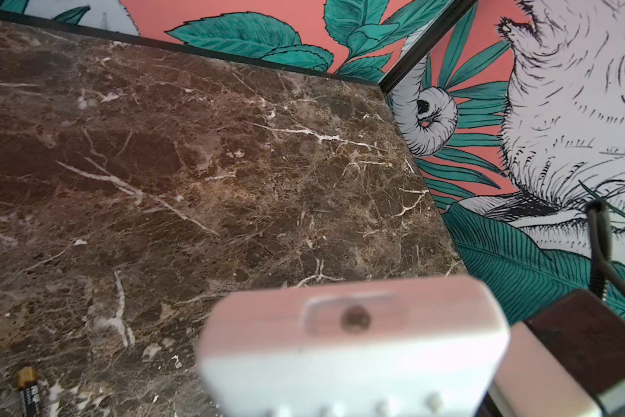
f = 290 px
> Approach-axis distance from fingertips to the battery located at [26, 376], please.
Around 9.0 cm to go.
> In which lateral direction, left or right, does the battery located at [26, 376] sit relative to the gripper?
It's left for the battery located at [26, 376].
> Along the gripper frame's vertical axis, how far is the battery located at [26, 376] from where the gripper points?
Move 12.7 cm down.
